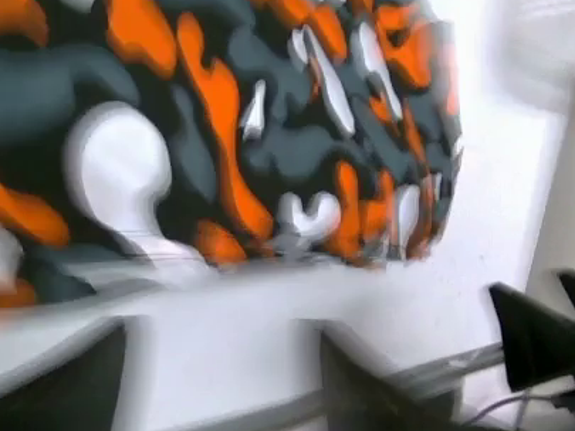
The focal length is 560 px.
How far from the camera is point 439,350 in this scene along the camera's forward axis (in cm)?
70.3

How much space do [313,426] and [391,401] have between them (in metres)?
0.503

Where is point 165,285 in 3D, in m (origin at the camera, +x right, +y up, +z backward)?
(-0.091, -0.052, -0.408)

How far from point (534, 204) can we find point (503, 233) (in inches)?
3.24

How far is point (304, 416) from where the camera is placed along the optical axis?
54.8cm

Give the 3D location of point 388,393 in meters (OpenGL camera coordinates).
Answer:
(0.017, -0.029, -0.091)

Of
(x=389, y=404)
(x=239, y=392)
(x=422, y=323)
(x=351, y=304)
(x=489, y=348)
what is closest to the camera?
(x=389, y=404)

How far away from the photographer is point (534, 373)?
0.379 m

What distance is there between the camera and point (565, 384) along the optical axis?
360mm

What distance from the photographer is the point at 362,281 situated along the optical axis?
0.570m

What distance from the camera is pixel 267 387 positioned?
1.652ft

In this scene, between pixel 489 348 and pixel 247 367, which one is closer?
pixel 247 367

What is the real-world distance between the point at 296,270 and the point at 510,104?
1.210ft

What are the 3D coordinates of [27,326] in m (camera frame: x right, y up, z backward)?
(-0.168, -0.071, -0.342)

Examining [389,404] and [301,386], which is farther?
[301,386]

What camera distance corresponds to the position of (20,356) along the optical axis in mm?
342

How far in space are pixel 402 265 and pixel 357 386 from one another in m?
0.527

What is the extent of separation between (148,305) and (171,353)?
49 millimetres

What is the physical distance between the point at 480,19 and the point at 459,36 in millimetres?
41

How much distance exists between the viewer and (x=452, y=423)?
0.080 metres

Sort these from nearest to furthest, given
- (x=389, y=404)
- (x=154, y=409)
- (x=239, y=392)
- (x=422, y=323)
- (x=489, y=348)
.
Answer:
(x=389, y=404) → (x=154, y=409) → (x=239, y=392) → (x=422, y=323) → (x=489, y=348)

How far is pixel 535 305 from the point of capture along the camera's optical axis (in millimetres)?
384

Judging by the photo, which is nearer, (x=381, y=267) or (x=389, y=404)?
(x=389, y=404)
